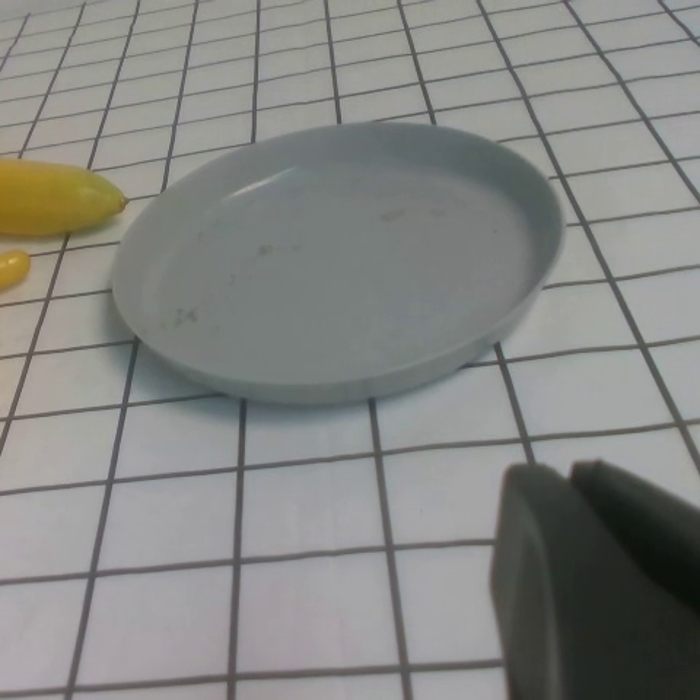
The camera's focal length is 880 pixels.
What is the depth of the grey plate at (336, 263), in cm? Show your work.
Physical size ~ 18.4 cm
Edge pixels: (112, 296), (561, 232)
Size in pixels = sqrt((561 - 112)**2 + (296 - 232)**2) = 454 px
Distance = focal length * physical size / size in pixels = 880 * 18.4 / 454 = 35.7 cm
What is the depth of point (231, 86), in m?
0.553
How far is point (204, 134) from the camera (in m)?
0.511
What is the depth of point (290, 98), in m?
0.524
